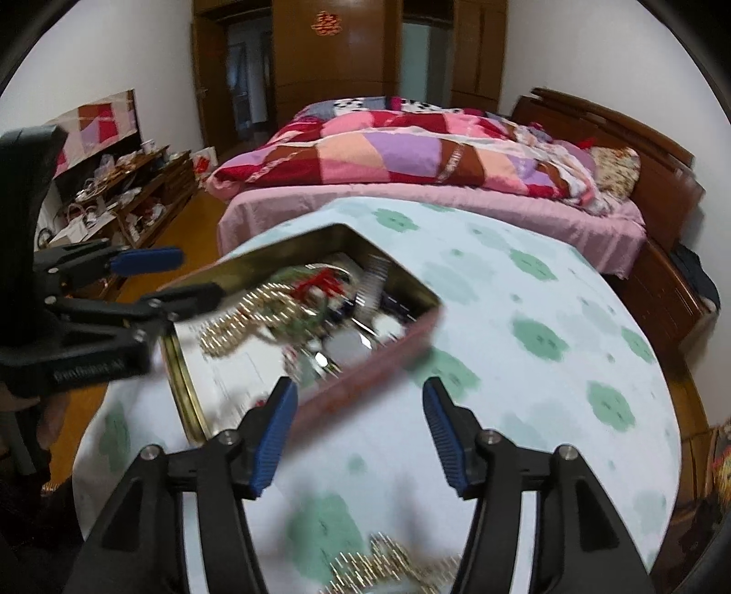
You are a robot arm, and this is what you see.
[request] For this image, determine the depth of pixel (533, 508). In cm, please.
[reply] 12.8 cm
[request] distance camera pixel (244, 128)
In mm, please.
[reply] 3372 mm
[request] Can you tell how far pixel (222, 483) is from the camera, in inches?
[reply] 2.2 in
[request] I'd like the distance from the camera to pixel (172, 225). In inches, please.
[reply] 63.4 in
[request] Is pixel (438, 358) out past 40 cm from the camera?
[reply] no
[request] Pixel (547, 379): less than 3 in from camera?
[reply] no
